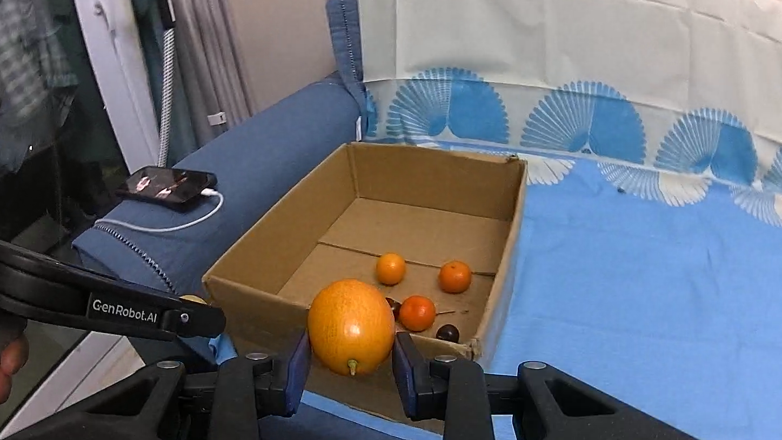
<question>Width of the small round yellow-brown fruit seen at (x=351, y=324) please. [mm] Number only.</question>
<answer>28</answer>
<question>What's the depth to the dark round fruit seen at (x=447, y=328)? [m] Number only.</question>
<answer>0.396</answer>
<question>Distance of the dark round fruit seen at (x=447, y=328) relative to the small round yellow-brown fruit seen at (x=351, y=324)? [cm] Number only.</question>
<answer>29.4</answer>
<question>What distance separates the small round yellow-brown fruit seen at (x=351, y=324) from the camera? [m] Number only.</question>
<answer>0.125</answer>
